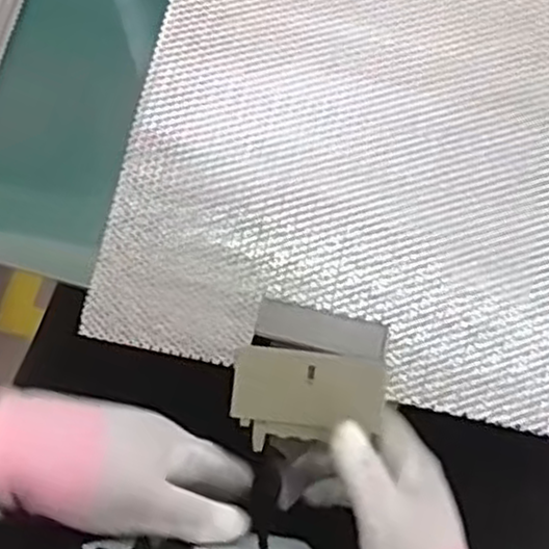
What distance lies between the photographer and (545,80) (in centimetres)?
49.2

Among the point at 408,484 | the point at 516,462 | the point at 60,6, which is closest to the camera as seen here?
the point at 408,484

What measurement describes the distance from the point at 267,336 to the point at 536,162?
0.640ft

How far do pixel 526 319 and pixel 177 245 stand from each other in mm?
209

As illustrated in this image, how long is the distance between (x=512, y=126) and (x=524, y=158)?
0.02 m

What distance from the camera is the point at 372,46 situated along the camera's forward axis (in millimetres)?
504

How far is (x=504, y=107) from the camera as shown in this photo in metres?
0.49

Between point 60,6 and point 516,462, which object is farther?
point 60,6

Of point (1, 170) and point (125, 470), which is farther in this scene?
point (1, 170)

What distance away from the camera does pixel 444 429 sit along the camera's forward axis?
0.73 metres

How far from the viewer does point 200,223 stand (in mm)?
474

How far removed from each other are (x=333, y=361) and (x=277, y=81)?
17.7 centimetres

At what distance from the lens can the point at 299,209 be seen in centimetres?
47.8

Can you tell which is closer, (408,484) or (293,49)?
(408,484)

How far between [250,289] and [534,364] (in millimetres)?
168

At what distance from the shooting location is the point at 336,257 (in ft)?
1.55

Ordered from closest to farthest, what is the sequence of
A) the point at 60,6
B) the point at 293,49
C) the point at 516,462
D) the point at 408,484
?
1. the point at 408,484
2. the point at 293,49
3. the point at 516,462
4. the point at 60,6

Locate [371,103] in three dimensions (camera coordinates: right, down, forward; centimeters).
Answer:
(6.2, -10.9, 49.7)

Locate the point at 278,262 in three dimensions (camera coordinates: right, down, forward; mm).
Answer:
(2, -8, 473)

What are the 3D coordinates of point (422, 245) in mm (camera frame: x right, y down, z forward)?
(89, -18, 480)

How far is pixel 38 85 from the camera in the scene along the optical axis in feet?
3.21

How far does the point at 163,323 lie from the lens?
1.543 ft

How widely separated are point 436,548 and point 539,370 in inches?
4.45
